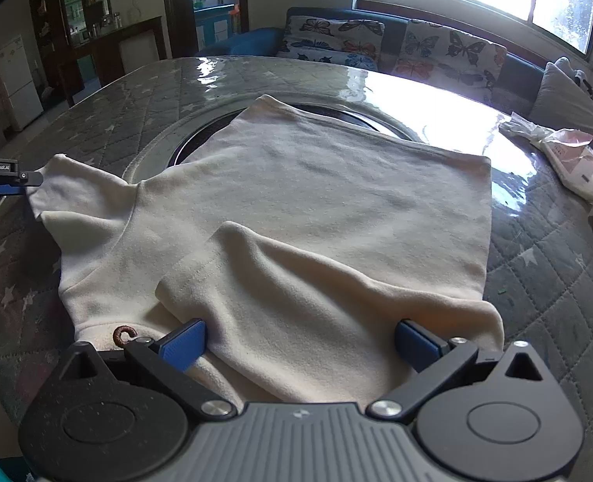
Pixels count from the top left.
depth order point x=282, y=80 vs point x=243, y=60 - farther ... Point x=243, y=60
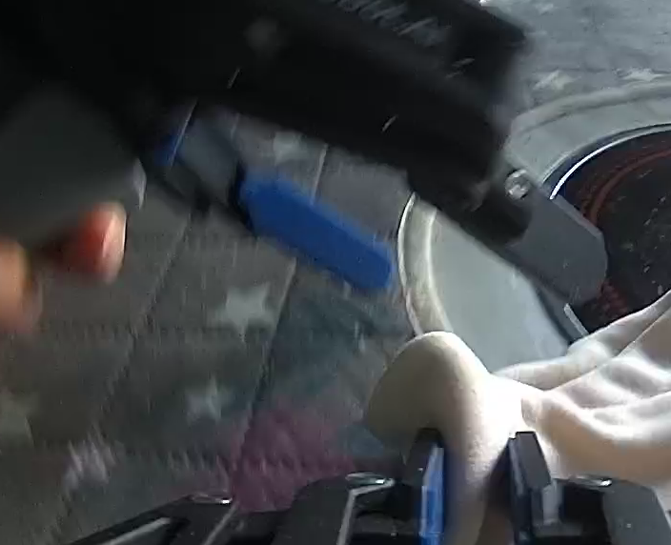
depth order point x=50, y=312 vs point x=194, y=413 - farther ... Point x=50, y=312
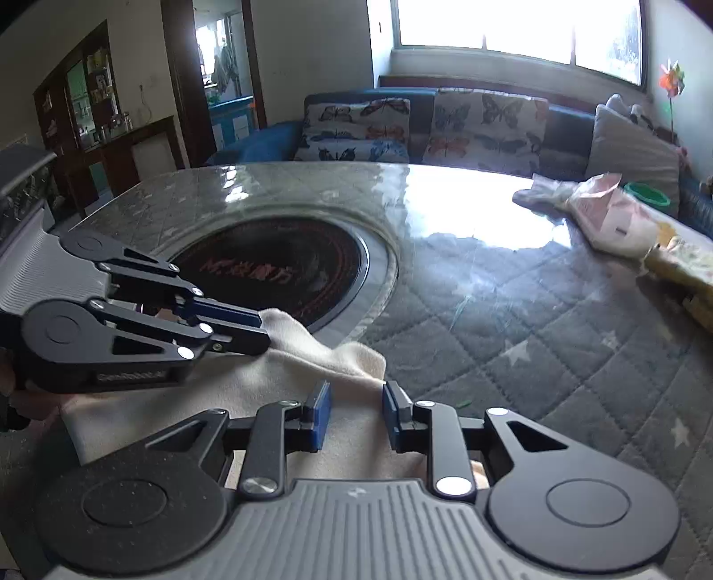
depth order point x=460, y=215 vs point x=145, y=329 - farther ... Point x=460, y=215
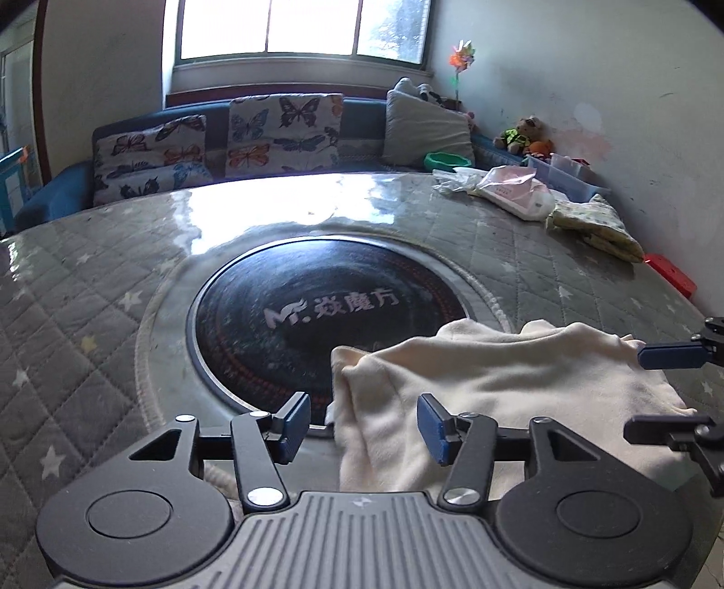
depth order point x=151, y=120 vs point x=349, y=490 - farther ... Point x=151, y=120
